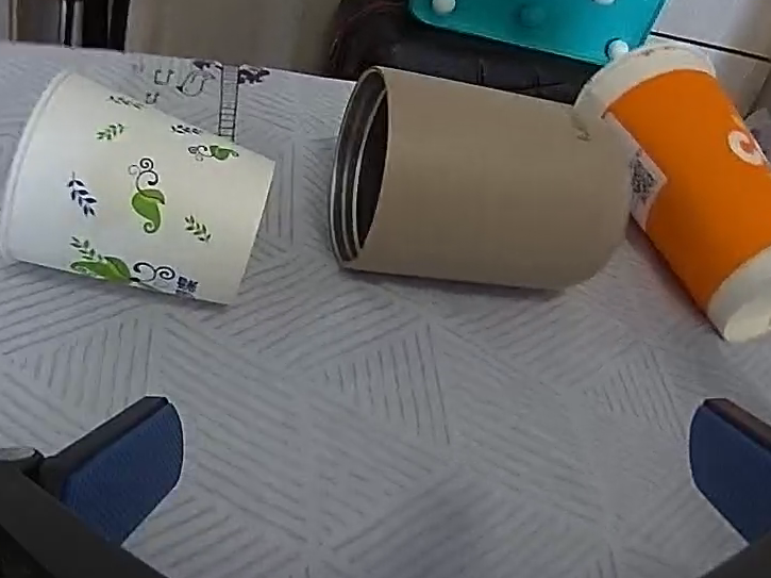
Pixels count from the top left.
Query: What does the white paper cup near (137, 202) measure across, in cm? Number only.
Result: 5.7
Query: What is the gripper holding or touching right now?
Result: The gripper isn't holding or touching anything.
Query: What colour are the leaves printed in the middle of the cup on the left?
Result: The leaf design in the middle of that cup is green.
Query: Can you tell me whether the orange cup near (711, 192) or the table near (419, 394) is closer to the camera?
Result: table
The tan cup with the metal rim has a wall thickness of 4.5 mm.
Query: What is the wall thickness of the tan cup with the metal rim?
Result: Its wall thickness is 4.5 mm.
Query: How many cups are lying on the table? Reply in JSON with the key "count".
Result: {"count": 3}
